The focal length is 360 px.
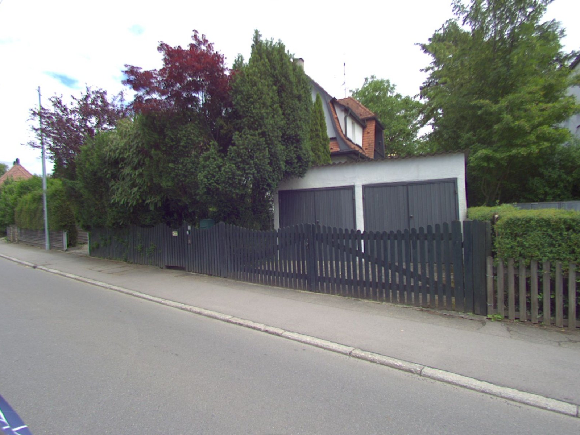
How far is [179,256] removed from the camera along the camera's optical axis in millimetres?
10189

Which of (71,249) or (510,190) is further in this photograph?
(71,249)

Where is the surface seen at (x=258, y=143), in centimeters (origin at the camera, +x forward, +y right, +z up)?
(822, -73, 165)

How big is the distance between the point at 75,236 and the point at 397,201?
15511 millimetres

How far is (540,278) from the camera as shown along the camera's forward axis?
15.7ft

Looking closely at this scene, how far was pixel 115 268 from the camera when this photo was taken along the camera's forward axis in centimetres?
1105

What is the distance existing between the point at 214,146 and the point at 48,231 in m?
13.4

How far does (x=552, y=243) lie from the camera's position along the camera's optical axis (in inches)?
182

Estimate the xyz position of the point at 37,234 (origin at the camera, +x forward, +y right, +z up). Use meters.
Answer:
(20.40, -14.63, -0.98)

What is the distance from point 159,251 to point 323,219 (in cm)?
494

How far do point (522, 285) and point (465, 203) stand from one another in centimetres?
463

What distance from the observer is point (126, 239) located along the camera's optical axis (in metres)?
12.3

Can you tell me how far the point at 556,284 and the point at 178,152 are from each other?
7.71m

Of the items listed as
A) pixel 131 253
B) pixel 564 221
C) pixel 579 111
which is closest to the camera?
pixel 564 221

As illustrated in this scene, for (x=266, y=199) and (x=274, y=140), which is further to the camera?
(x=266, y=199)

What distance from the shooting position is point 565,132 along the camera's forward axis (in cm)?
967

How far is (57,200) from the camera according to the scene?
1725 cm

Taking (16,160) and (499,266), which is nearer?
(499,266)

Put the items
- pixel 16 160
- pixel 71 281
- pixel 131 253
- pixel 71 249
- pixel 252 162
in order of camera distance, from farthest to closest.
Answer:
1. pixel 16 160
2. pixel 71 249
3. pixel 131 253
4. pixel 71 281
5. pixel 252 162

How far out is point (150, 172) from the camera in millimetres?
9387

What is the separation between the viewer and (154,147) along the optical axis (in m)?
8.72

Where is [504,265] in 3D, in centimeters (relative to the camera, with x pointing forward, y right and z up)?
(490, 283, -62)

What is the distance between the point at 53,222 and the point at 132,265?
8.65 metres
